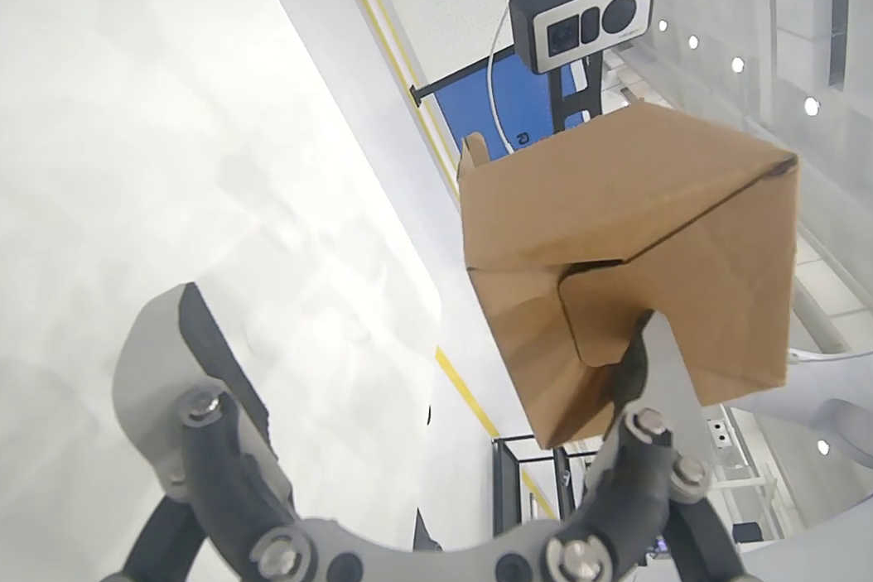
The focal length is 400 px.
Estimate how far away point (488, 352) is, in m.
2.94
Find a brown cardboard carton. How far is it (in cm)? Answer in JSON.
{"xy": [637, 209], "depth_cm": 9.4}
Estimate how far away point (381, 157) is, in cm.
215.8
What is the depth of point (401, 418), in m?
0.47
